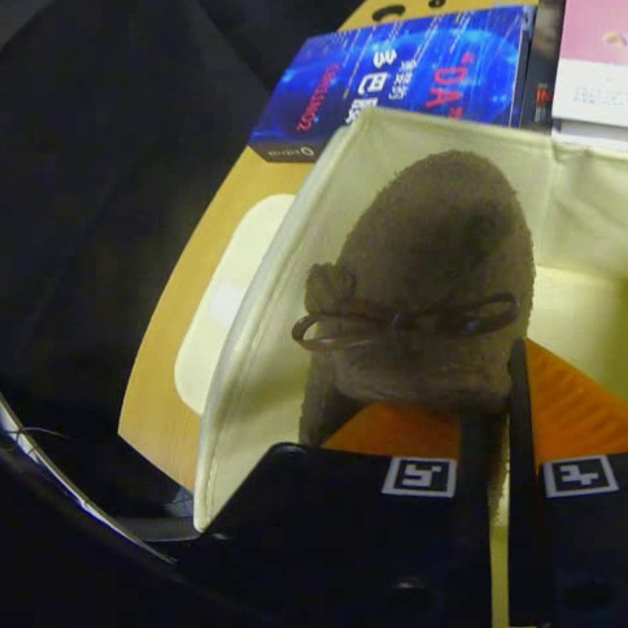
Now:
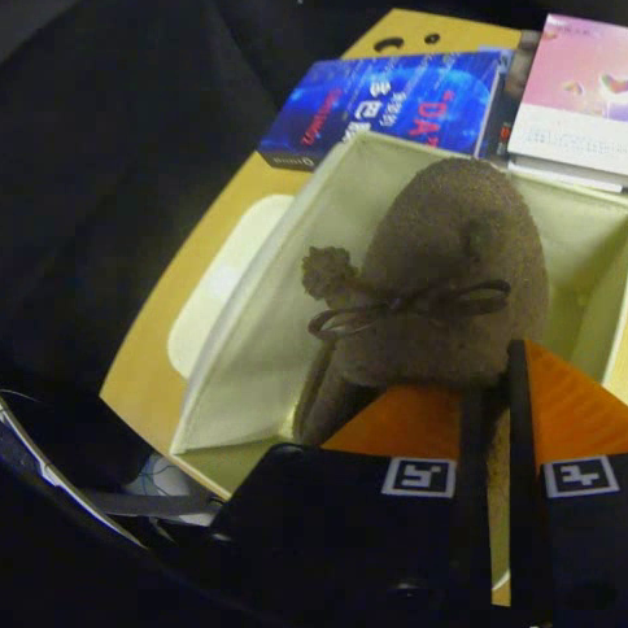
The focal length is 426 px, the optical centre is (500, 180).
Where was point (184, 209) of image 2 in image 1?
[185, 214]
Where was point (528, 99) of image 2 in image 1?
[567, 54]
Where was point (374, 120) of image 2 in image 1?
[381, 94]
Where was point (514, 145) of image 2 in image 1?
[558, 109]
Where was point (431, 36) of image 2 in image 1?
[436, 0]
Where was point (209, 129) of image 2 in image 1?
[202, 126]
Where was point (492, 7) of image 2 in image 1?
out of view
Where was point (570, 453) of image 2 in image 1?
on the gripper
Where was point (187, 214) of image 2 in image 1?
[189, 220]
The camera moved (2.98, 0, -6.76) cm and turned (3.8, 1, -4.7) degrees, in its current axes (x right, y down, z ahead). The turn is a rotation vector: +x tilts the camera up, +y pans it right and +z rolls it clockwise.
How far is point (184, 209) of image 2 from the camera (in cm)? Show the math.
Match in image 1: (185, 214)
Lens distortion: too large to triangulate
Estimated depth ≈ 73.6 cm
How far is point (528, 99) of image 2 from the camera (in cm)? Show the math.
Match in image 1: (567, 54)
Lens distortion: too large to triangulate
Estimated depth ≈ 39.9 cm
